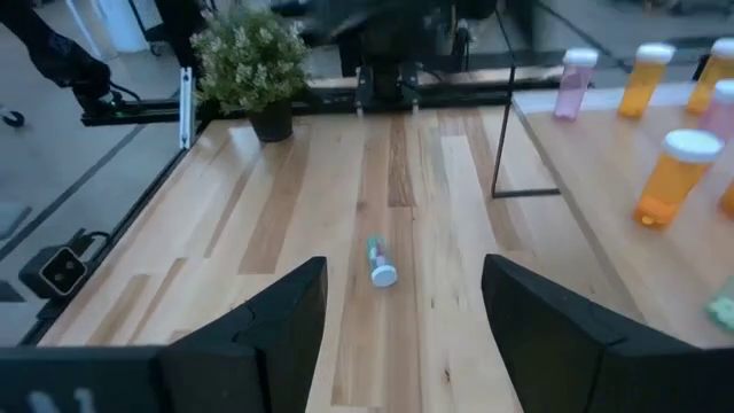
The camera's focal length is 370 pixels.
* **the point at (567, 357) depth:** 67 mm
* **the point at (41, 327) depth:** 402 mm
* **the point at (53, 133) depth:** 2783 mm
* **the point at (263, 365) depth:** 60 mm
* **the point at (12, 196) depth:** 2190 mm
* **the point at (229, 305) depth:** 407 mm
